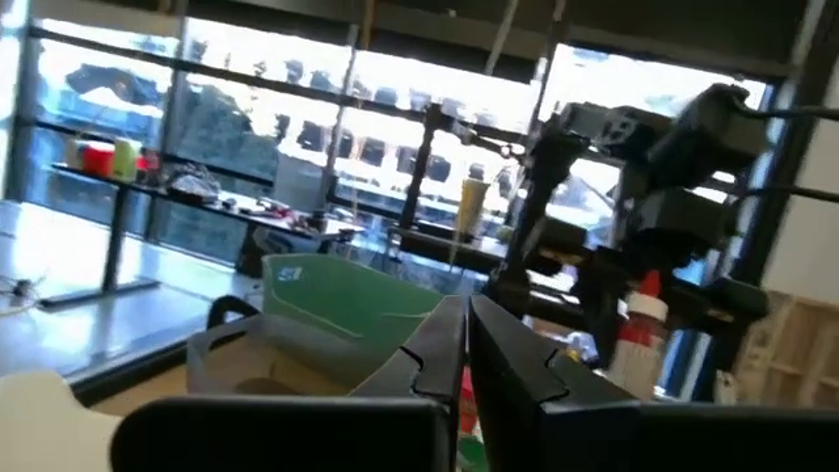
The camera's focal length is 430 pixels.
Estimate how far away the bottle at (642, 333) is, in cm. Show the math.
True size: about 3.4 cm
Edge pixels: (621, 327), (666, 340)
Apparent size = sqrt((666 - 621)^2 + (340 - 327)^2) = 47 px
Depth = focal length * true size / apparent size = 430 * 3.4 / 47 = 31.1 cm
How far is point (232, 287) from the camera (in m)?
3.402
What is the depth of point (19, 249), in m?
2.975
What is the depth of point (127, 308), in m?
2.571
